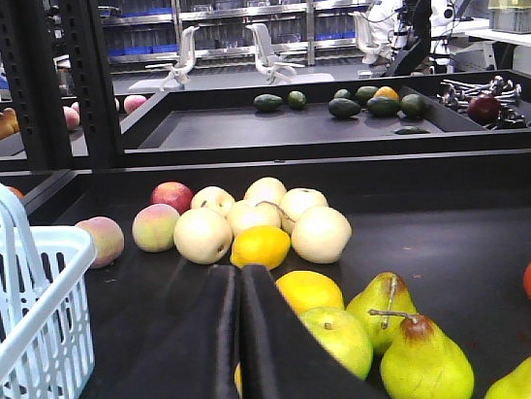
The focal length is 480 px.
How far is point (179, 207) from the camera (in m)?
0.804
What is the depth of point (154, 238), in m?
0.726
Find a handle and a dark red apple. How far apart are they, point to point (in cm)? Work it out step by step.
Handle: pixel (6, 203), depth ≈ 35.4 cm
Dark red apple: pixel (484, 108), depth ≈ 121.2 cm
Difference across the image ≈ 81.7 cm
Depth difference = 121.2 - 35.4 = 85.8 cm
Distance = √(difference across the image² + depth difference²) = √(81.7² + 85.8²) = 118.5 cm
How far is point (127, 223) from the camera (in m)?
0.859
